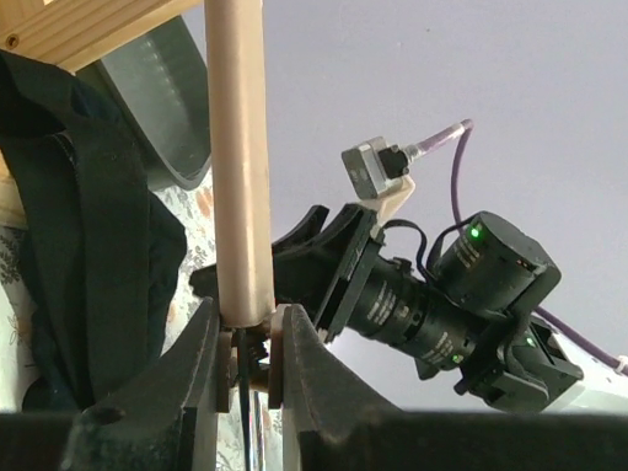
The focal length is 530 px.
Give me the range from the camera to the bar located at [236, 128]. Use centimetres. Digits only.
=> 12.3
Give me the range from the camera to the spot at [314, 164]. Use centimetres. Digits only.
=> 86.2
Give me the range from the camera to the spot at [177, 19]. Use centimetres. Digits only.
=> 71.2
Give me the range from the camera to the spot at [413, 4]. Use centimetres. Digits only.
=> 82.8
Give me the range from the camera to the spot at [615, 113]. Use centimetres. Digits only.
=> 81.6
Give me the range from the camera to the spot at [348, 381]. Use centimetres. Digits only.
=> 9.0
